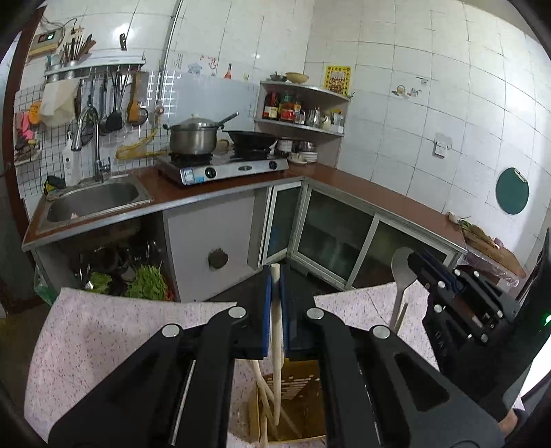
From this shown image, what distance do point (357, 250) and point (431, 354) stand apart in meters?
0.996

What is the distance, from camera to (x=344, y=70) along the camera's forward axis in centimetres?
146.3

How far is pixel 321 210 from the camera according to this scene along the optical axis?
4.621 feet

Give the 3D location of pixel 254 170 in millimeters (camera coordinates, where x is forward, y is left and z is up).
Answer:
(1125, 112, 268)

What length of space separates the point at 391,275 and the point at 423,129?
3.633ft

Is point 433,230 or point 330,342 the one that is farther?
point 433,230

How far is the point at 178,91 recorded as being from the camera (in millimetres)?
1036

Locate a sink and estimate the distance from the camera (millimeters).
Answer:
[93, 200], 658 millimeters

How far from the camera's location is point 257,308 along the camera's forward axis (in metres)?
0.083

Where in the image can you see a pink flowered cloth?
(103, 338)

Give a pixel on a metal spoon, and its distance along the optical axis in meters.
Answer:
(401, 265), 0.177 meters

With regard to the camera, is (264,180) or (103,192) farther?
(264,180)

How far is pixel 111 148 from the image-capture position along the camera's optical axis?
0.851 m

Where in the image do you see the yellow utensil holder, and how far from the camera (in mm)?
(300, 396), 210 mm

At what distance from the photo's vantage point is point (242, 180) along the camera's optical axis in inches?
42.35

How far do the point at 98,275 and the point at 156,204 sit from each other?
57.1 centimetres

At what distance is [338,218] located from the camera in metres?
1.336

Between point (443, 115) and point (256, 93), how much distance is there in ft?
4.864

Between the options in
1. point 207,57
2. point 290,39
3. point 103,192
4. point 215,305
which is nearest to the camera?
point 215,305

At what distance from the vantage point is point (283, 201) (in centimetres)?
134.4

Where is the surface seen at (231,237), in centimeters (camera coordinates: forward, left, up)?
(121.3, 25.1, -9.9)

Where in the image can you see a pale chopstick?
(277,331)

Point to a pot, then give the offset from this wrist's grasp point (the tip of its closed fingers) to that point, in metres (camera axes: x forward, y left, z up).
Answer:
(193,138), offset (0.770, 0.387, 0.422)
